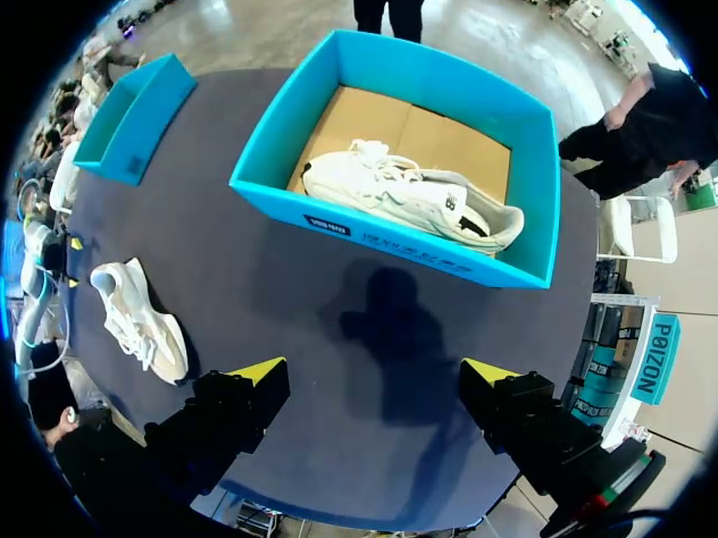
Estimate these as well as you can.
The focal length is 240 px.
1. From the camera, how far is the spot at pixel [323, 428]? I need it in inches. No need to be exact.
The estimated depth of the spot at pixel [323, 428] from the camera is 13 inches.
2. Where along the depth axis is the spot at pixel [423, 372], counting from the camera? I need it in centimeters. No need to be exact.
The spot at pixel [423, 372] appears at a camera distance of 34 centimeters.
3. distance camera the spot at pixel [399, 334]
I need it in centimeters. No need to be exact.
The z-distance from the camera to the spot at pixel [399, 334] is 34 centimeters.
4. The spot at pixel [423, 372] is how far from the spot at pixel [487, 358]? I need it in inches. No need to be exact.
The distance from the spot at pixel [487, 358] to the spot at pixel [423, 372] is 5 inches.
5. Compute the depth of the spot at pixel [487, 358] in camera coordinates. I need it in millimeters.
The spot at pixel [487, 358] has a depth from the camera of 342 millimeters.
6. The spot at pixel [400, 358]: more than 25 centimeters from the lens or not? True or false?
True
